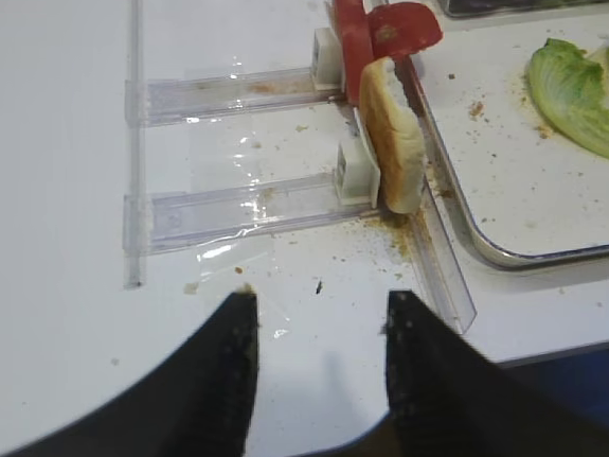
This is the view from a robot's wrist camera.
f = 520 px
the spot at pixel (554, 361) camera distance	286 mm
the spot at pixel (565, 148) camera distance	327 mm
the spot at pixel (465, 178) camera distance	313 mm
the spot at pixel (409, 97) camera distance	344 mm
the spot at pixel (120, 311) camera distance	294 mm
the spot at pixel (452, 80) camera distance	355 mm
